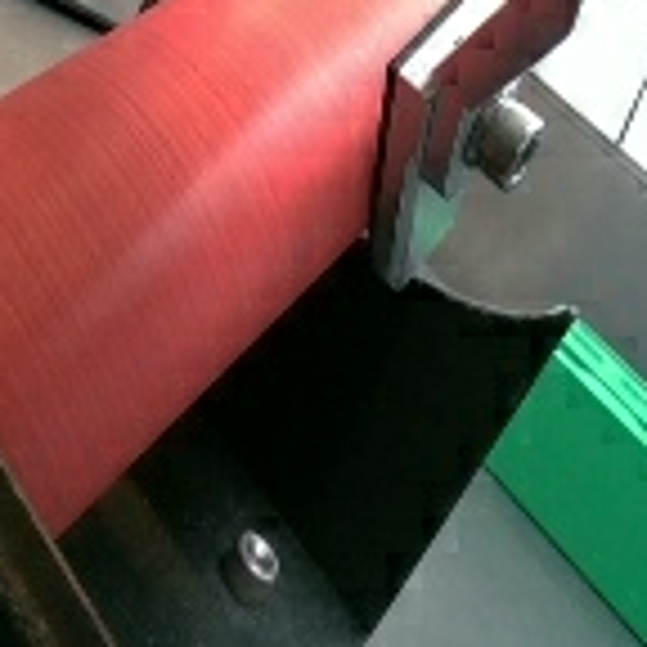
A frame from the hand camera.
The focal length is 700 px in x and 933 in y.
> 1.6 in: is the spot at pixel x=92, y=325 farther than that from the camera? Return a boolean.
True
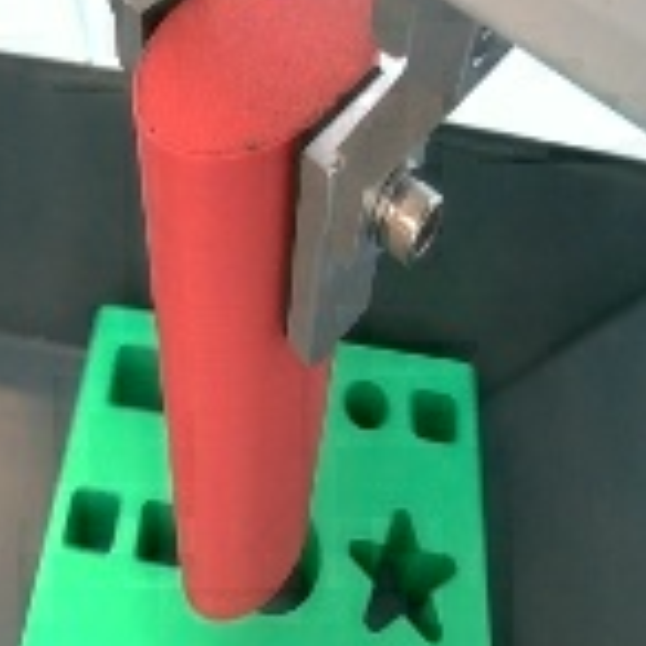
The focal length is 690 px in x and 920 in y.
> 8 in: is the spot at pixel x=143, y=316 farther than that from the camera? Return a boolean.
True
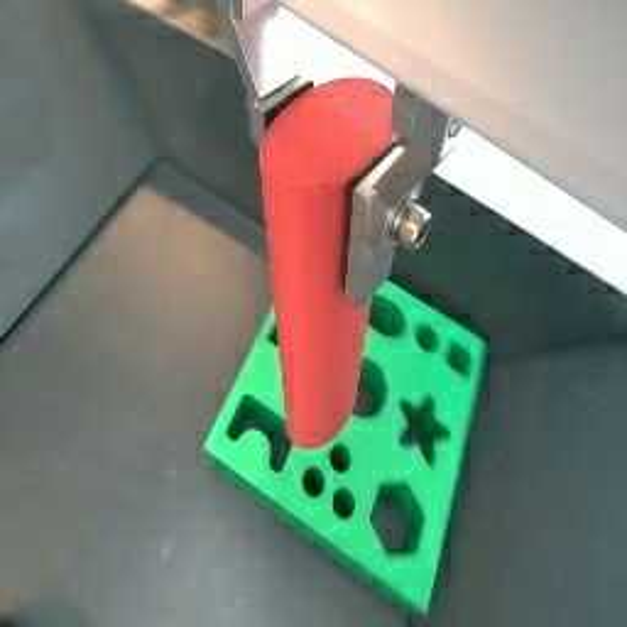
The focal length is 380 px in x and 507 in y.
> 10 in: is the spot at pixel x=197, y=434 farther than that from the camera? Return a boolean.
True
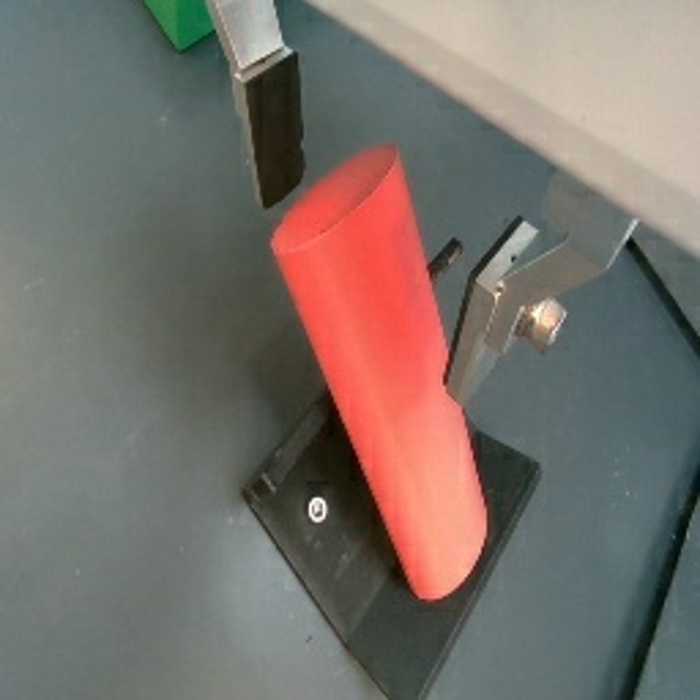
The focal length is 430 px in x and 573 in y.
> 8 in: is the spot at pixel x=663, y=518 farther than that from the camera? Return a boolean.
True
